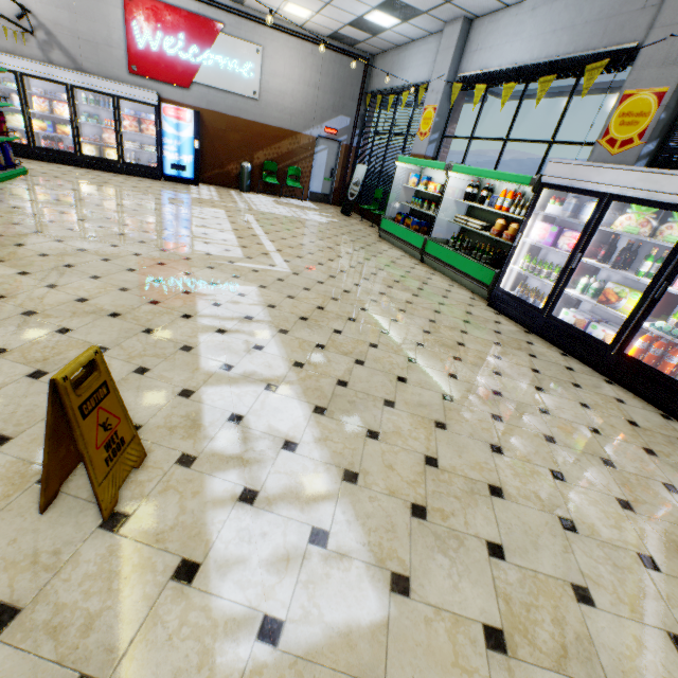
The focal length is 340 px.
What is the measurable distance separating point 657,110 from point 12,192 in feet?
33.7

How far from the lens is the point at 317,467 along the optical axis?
2129mm

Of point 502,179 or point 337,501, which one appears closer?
point 337,501

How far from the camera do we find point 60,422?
4.80 ft

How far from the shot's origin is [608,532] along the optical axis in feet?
7.03

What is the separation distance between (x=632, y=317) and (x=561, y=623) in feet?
12.2

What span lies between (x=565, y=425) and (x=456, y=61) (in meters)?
8.79

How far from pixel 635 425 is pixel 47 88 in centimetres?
1447

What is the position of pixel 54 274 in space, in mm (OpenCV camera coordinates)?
(-3089, -696, 3682)

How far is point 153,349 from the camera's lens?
2.87 metres

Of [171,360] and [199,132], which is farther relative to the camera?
[199,132]

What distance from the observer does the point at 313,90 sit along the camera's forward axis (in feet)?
37.9

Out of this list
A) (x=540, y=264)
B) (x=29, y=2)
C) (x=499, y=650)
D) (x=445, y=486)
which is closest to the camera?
(x=499, y=650)

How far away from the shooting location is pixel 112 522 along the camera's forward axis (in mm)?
1607

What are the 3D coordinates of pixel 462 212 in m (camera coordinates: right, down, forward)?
(2.78, -2.85, 7.63)

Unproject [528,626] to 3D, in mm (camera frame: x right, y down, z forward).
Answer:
(879, 1336, 1575)

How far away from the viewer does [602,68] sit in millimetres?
5035

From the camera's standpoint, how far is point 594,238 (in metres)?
4.50

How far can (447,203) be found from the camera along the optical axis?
319 inches

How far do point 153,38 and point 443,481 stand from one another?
43.6ft

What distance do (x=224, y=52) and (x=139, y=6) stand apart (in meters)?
2.23

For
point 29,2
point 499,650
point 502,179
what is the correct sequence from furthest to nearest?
point 29,2 > point 502,179 > point 499,650
